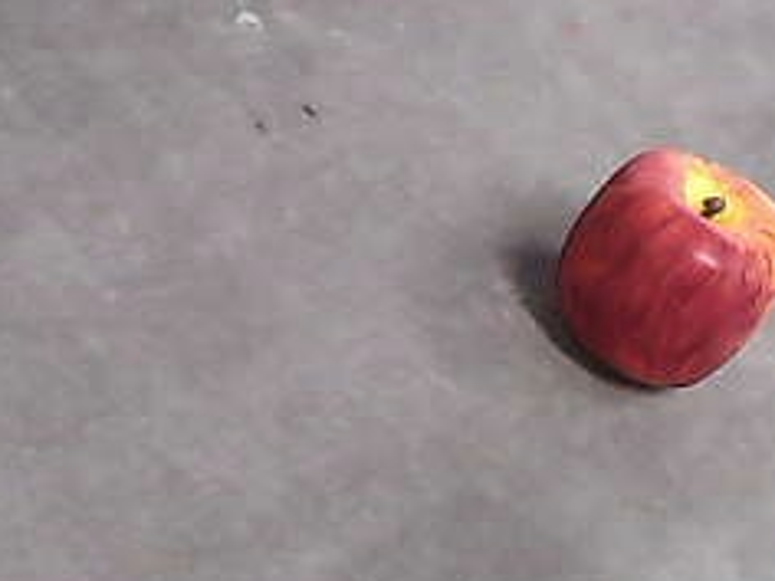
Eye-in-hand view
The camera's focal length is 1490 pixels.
### If the camera were level and pointing due north, would the apple be toward the east or west? Return JSON.
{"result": "east"}

### To tow the apple toward the nearer side edge of the picture, do you pull it right? Return JSON.
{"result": "yes"}

